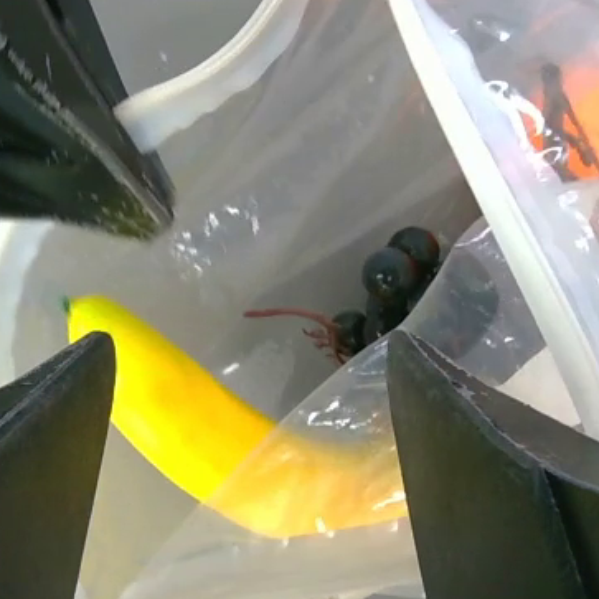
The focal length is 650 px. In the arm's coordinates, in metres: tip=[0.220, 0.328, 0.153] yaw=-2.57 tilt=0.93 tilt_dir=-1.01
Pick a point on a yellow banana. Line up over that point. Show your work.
Yellow banana: at (296, 487)
Spot straight below the gripper: (249, 321)
Offset right in the picture ≈ 0.014 m
Offset up in the picture ≈ -0.046 m
Picture right, in the arm's axes = (cos(yaw), sin(yaw)) = (cos(-2.57), sin(-2.57)) = (-0.841, -0.541)
Picture up, in the arm's axes = (-sin(yaw), cos(yaw)) = (0.541, -0.841)
Move = offset right · picture right + offset up · picture up = 0.014 · (-0.841, -0.541) + (-0.046) · (0.541, -0.841) = (-0.037, 0.031) m
Target = tip + move = (0.220, 0.328) + (-0.037, 0.031) = (0.183, 0.359) m
Length of the move = √((-0.037)² + 0.031²) = 0.048 m
Lined up before the move (within 0.02 m)? 0.048 ≥ 0.02, so no
